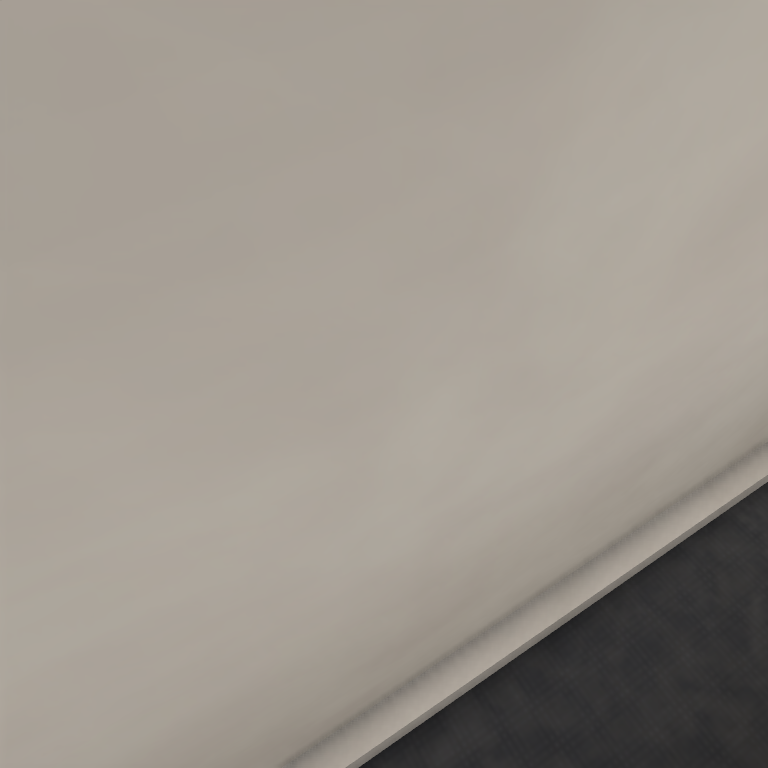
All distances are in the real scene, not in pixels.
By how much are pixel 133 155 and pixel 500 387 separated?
214 mm

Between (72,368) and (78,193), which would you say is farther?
(72,368)

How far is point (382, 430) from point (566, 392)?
0.465ft

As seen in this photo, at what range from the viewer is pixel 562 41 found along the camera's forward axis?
0.543 ft

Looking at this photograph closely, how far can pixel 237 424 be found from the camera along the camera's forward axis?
20.8cm

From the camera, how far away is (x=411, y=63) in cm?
14.6

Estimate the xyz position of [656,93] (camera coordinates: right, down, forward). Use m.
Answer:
(0.098, -0.105, 0.202)

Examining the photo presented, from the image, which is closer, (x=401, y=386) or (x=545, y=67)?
(x=545, y=67)

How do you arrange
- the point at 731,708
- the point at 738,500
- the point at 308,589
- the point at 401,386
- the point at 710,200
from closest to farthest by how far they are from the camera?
the point at 401,386 < the point at 710,200 < the point at 308,589 < the point at 731,708 < the point at 738,500

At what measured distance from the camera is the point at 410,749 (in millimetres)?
765

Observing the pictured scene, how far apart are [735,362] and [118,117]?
0.529m

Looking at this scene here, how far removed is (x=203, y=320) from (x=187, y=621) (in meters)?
0.199

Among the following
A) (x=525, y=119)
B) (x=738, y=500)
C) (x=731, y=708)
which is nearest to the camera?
(x=525, y=119)

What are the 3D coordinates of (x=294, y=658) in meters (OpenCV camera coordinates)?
(-0.069, 0.210, 0.429)

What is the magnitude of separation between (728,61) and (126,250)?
22.4 cm

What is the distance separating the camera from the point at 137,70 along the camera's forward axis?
4.55 inches

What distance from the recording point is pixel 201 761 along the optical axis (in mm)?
492

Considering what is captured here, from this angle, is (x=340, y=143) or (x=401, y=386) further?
(x=401, y=386)

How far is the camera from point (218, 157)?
13.7cm

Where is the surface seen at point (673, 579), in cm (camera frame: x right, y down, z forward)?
(45.2, 30.5, 87.5)

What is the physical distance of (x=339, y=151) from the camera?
15.2 cm

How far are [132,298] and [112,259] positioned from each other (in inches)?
0.52

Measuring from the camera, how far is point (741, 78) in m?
0.222
